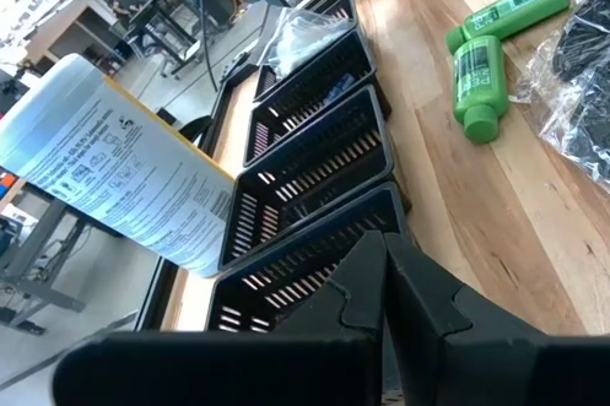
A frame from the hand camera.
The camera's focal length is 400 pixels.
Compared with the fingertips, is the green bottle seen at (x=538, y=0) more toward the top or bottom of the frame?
Top
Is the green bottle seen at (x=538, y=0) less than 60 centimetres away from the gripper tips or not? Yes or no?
Yes
